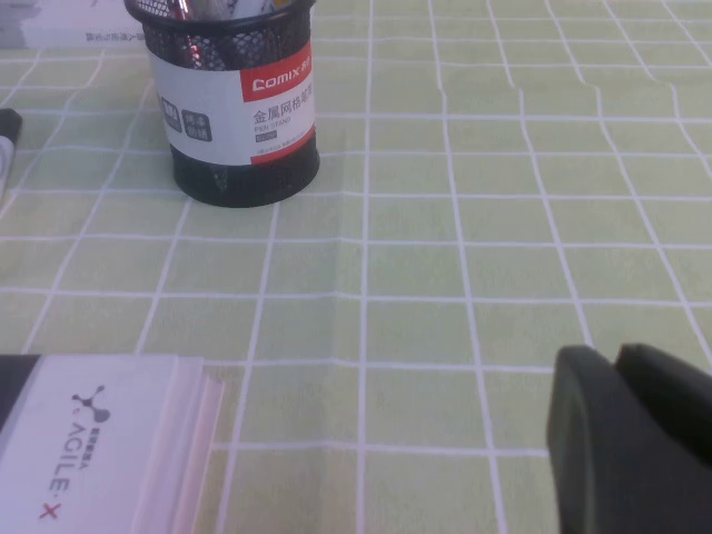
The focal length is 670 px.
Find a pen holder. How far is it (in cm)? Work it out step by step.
Position in the image: (234, 78)
Endpoints: (160, 104), (312, 99)
Span in pixels = √((312 - 160)² + (104 - 99)²) = 152 px
Real span ≈ 7.5 cm
Distance = focal length · real span / span in pixels = 670 · 7.5 / 152 = 33.1 cm
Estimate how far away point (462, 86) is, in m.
0.447
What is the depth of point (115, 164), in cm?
38.6
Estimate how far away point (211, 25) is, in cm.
28.8
